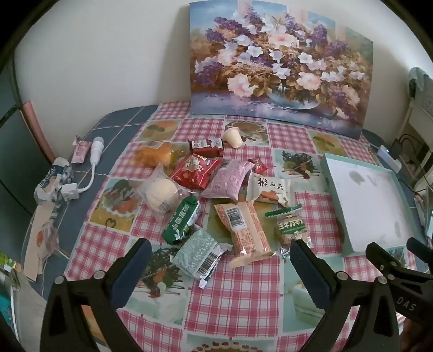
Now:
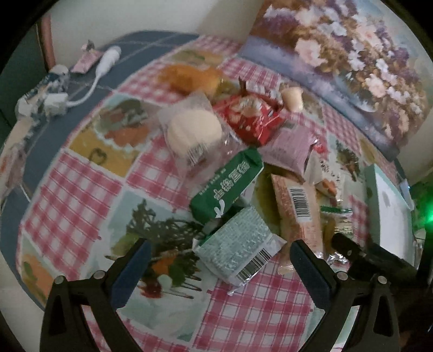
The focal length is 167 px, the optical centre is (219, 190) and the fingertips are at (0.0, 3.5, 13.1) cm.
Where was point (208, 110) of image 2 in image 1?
[165, 178]
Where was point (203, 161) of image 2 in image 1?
[169, 211]
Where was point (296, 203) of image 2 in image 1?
[231, 218]
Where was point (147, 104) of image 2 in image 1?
[132, 181]
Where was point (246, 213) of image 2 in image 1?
[196, 233]
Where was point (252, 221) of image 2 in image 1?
[200, 237]
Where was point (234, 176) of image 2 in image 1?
[181, 215]
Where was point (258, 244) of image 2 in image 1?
[206, 250]
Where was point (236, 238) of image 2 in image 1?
[192, 249]
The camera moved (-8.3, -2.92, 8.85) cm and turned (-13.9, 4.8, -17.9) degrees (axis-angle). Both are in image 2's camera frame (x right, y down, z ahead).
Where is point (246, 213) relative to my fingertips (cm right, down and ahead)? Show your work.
In image 1: (196, 233)
Lens distortion: small
Without the rotation = (196, 233) rotated by (13.9, -4.8, 17.9) degrees = (177, 181)
Shift in x = 177 − 246 = -69 px
Pixels from centre = 177 − 219 = -42 px
Depth = (focal length × move right − pixels from centre × move ahead) ÷ shift = (167 × (-8.3) − (-42) × 8.85) ÷ (-69) = (-1386.1 − (-371.7)) ÷ (-69) = -1014.4 ÷ (-69) = 14.7 cm
Right of the camera = (x − centre x) × depth ÷ focal length = (246 − 219) × 14.7 ÷ 167 = 2.4 cm
Down from the camera = (y − centre y) × depth ÷ focal length = (213 − 190) × 14.7 ÷ 167 = 2.0 cm
From the fingertips = (right, down, depth) − fingertips = (2.4, 2.0, 14.7) − (0.0, 3.5, 13.1) = (2.4, -1.5, 1.6) cm
Between the fingers? no
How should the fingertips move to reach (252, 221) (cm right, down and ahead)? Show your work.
In image 1: (200, 237)
Lens distortion: small
Without the rotation = (200, 237) rotated by (13.9, -4.8, 17.9) degrees = (180, 186)
Shift in x = 180 − 252 = -72 px
Pixels from centre = 180 − 219 = -39 px
Depth = (focal length × move right − pixels from centre × move ahead) ÷ shift = (167 × (-8.3) − (-39) × 8.85) ÷ (-72) = (-1386.1 − (-345.15)) ÷ (-72) = -1040.95 ÷ (-72) = 14.5 cm
Right of the camera = (x − centre x) × depth ÷ focal length = (252 − 219) × 14.5 ÷ 167 = 2.9 cm
Down from the camera = (y − centre y) × depth ÷ focal length = (221 − 190) × 14.5 ÷ 167 = 2.7 cm
From the fingertips = (right, down, depth) − fingertips = (2.9, 2.7, 14.5) − (0.0, 3.5, 13.1) = (2.9, -0.8, 1.4) cm
Between the fingers? maybe
